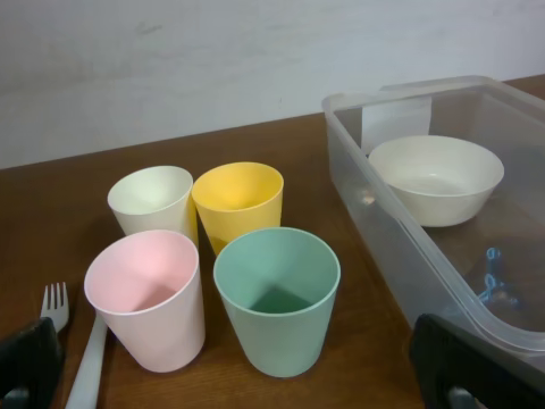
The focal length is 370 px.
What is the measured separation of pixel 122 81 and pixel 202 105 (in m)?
0.127

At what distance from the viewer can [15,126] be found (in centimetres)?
53.2

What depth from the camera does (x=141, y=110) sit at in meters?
0.566

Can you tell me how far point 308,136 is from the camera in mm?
564

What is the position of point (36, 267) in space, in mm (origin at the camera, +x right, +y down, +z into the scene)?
(-247, 66, 364)

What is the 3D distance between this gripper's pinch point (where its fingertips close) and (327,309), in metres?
0.130

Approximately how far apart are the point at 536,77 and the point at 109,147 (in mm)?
744

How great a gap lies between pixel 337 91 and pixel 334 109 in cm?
24.5

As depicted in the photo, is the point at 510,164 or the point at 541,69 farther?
the point at 541,69

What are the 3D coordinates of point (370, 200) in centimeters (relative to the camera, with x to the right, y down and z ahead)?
(8.0, -0.3, 31.1)

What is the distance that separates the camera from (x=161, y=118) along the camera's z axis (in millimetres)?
580

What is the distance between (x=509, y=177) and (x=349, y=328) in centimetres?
24.8

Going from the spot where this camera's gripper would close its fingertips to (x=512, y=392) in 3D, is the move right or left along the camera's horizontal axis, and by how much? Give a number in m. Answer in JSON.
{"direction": "right", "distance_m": 0.050}

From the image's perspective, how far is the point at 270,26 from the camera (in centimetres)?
54.6

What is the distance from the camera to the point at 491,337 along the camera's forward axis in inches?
6.93

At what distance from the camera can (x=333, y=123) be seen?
368 mm

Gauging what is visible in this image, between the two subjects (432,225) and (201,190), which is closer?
(201,190)

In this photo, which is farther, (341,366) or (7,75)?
(7,75)

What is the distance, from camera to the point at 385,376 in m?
0.255

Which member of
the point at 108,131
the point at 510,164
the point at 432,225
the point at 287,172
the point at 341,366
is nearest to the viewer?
the point at 341,366

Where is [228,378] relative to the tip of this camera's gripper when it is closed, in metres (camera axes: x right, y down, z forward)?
(-0.022, 0.089, 0.162)

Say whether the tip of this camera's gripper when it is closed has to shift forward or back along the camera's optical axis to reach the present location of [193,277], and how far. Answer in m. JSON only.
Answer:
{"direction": "forward", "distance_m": 0.129}

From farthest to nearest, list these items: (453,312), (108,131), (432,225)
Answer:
(108,131) > (432,225) > (453,312)

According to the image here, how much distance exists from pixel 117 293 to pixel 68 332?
0.278 feet

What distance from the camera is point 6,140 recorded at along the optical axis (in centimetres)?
53.9

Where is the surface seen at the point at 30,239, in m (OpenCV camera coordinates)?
(-0.283, 0.041, 0.405)

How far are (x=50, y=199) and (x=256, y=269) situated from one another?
357 millimetres
